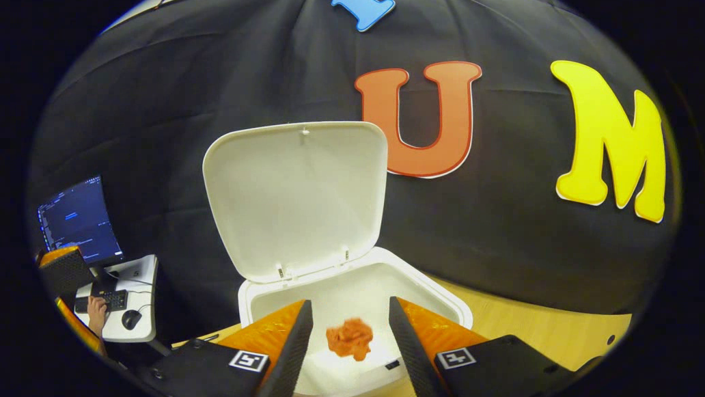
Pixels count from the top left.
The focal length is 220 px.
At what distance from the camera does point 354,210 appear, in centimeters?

28.8 cm

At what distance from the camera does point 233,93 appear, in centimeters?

61.7 cm

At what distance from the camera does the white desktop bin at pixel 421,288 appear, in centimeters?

26.1 cm

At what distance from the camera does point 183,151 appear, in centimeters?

55.9 cm

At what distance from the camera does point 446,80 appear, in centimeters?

41.3 cm

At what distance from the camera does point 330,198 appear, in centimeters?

26.1 cm

